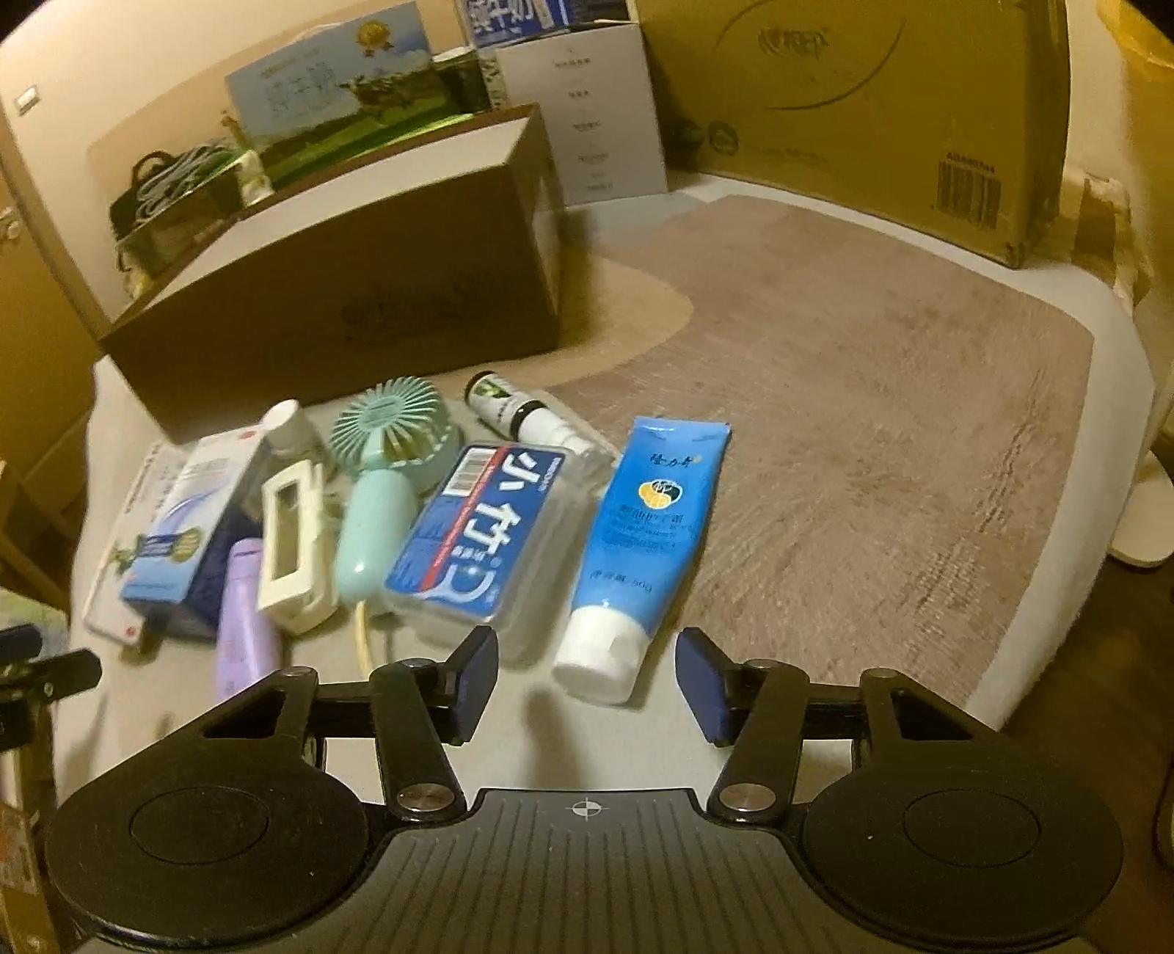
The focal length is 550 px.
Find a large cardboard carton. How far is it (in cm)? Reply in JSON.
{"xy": [923, 114], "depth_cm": 27.4}
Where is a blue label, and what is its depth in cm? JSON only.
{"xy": [462, 551], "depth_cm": 19.4}
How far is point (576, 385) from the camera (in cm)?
29.3
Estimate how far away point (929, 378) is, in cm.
24.4
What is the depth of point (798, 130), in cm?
37.6
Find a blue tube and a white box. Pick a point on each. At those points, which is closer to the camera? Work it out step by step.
Blue tube: pixel (650, 521), depth: about 21.2 cm
White box: pixel (588, 84), depth: about 38.7 cm
Depths: 21.2 < 38.7
Closer: blue tube
